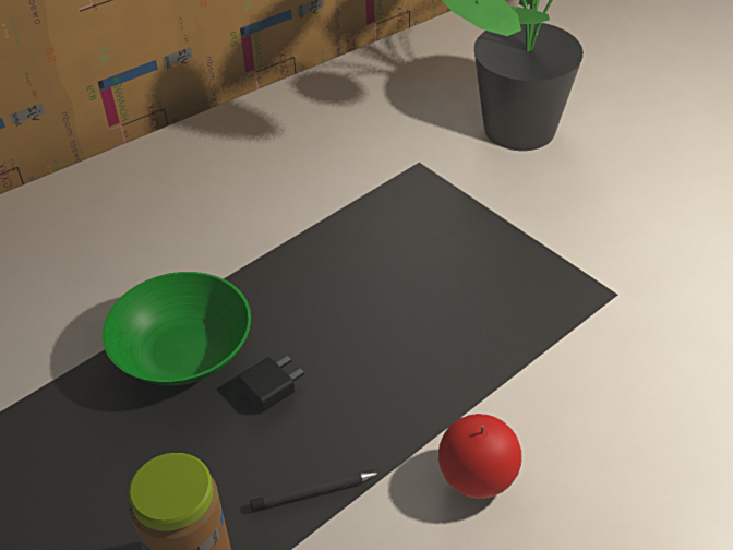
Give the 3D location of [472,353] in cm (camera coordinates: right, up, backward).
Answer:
(11.1, -8.2, -104.3)

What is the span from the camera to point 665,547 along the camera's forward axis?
2.889 ft

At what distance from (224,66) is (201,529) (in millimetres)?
761

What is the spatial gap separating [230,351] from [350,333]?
0.426ft

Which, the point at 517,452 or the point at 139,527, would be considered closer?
the point at 139,527

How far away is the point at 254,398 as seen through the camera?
3.247 feet

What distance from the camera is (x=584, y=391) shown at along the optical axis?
1.005 meters

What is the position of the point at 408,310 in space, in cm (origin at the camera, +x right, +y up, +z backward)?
(4.6, -3.9, -108.8)

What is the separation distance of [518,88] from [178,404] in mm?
547

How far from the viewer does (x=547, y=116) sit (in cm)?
123.5

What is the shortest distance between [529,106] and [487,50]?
8.8 cm

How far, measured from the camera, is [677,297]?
1.093 m

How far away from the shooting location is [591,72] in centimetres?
140.0

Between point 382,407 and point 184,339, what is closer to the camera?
point 382,407

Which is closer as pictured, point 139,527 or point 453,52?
point 139,527

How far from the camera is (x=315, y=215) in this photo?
120.1 centimetres

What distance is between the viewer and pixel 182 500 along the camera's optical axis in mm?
778
